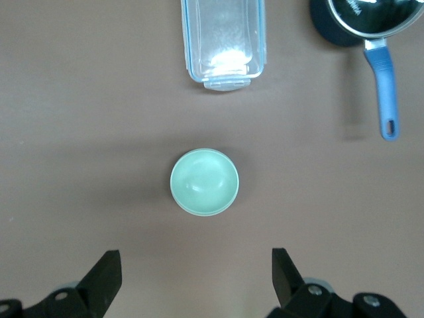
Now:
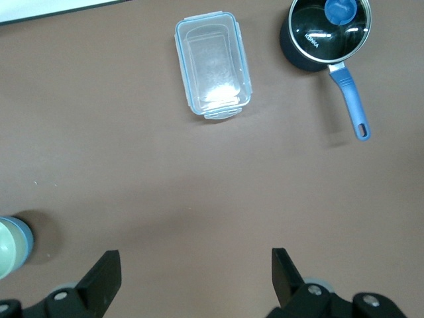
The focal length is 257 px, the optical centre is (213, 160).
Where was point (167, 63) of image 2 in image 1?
[166, 10]
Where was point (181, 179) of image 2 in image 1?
[169, 154]
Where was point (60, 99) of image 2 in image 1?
[30, 37]
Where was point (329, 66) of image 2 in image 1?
[365, 42]
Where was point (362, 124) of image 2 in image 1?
[392, 121]
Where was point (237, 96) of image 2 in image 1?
[247, 65]
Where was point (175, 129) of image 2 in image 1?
[168, 95]
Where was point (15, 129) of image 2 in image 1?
out of view
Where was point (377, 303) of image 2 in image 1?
on the gripper
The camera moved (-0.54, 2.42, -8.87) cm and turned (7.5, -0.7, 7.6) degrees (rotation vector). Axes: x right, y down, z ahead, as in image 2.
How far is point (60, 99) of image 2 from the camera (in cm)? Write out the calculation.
Same point in image 1: (30, 37)
Lens distortion: small
Without the rotation = (30, 37) rotated by (-7.5, 0.7, -7.6) degrees = (31, 100)
Shift in x = 31 - 60 = -29 px
Pixels from centre = 31 - 213 = -182 px
Depth = (focal length * move right - pixels from centre * move ahead) / shift = (257 * (-0.54) - (-182) * (-8.87)) / (-29) = (-138.78 - 1614.34) / (-29) = -1753.12 / (-29) = 60.5 cm
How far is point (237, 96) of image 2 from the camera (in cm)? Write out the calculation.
Same point in image 1: (247, 65)
Lens distortion: small
Without the rotation = (247, 65) rotated by (-7.5, 0.7, -7.6) degrees = (239, 98)
Shift in x = 239 - 237 = 2 px, too small to triangulate
Depth by eye: about 56.2 cm
